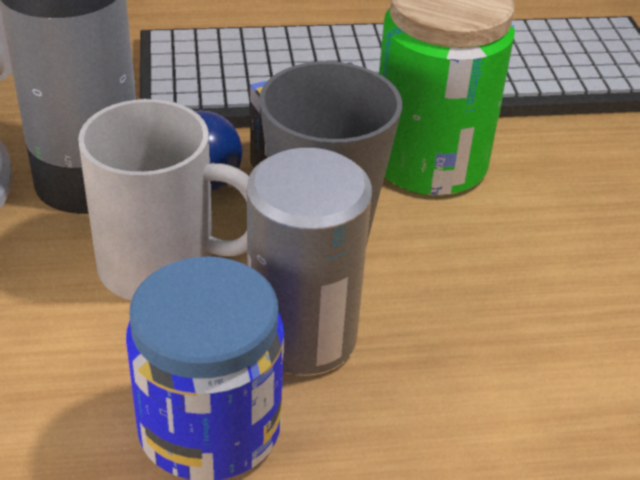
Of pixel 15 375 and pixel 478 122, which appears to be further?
pixel 478 122

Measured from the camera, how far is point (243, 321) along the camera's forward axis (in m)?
0.487

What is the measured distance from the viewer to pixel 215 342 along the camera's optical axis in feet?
1.562

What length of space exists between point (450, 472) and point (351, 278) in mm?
117

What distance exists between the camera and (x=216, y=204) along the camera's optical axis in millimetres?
702

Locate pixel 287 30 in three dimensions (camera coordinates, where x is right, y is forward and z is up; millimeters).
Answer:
(-28, 854, 177)

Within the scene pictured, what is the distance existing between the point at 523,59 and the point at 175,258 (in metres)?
0.376

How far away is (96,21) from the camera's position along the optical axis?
0.600 m

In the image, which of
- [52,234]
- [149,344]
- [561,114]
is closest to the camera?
[149,344]

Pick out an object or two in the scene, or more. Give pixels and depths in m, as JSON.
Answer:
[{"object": "mug", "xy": [151, 202], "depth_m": 0.575}]

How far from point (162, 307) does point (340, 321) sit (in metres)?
0.115

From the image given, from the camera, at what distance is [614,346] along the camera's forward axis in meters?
0.618

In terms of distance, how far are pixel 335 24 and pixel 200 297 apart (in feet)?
1.412

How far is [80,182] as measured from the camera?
67.0 cm

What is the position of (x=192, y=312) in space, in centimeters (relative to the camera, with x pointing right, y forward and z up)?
(-6.2, 49.0, -3.5)

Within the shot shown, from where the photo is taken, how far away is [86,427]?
556 millimetres

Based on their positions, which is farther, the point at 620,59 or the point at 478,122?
the point at 620,59

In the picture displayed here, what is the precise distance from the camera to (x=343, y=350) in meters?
0.585
